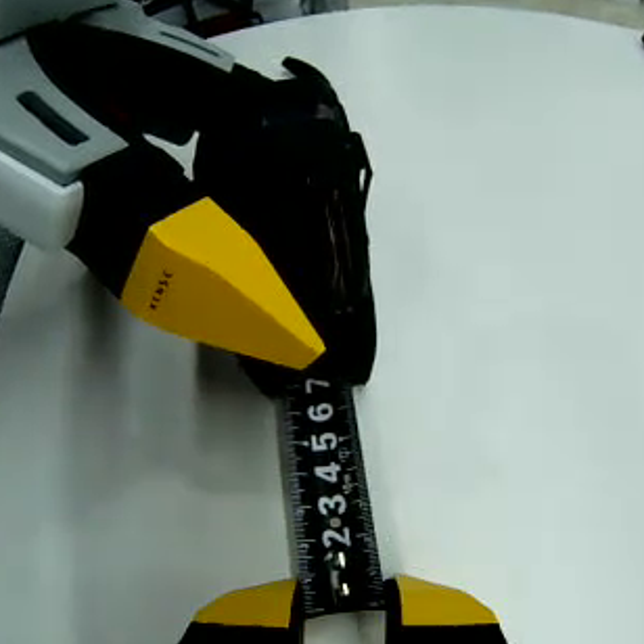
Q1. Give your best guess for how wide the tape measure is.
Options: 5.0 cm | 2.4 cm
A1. 2.4 cm

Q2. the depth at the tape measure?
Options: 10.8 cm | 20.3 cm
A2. 10.8 cm

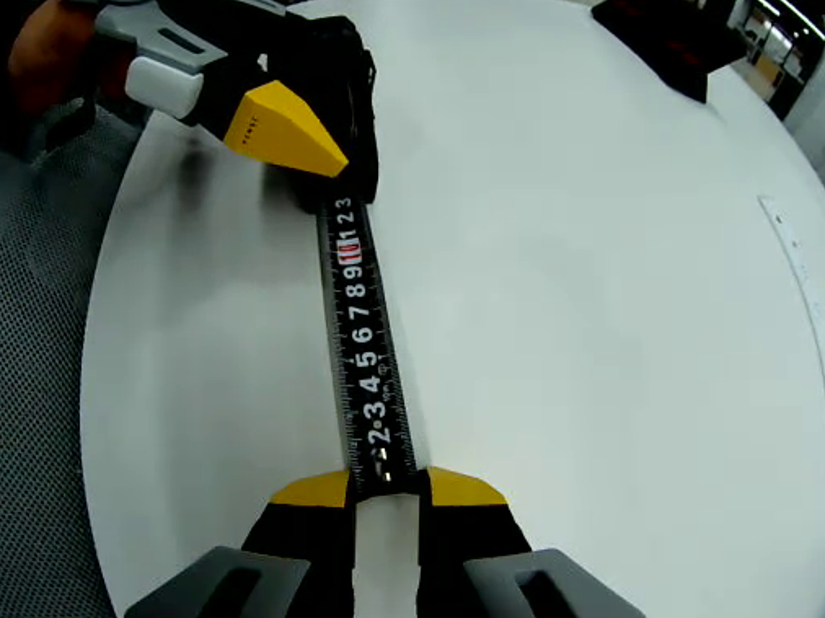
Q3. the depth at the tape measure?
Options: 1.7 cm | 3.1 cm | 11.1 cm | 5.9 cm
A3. 11.1 cm

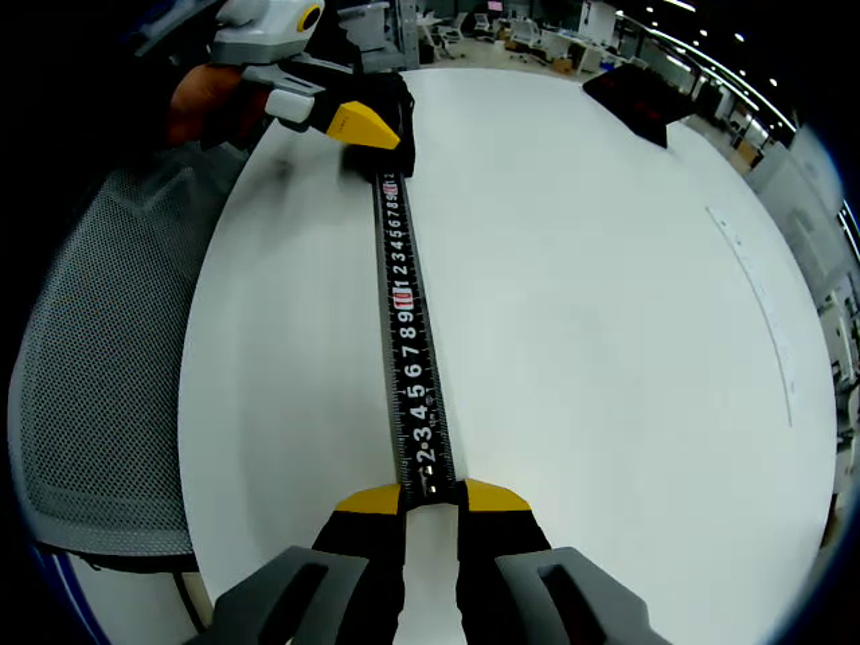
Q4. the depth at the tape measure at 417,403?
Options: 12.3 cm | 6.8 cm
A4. 12.3 cm

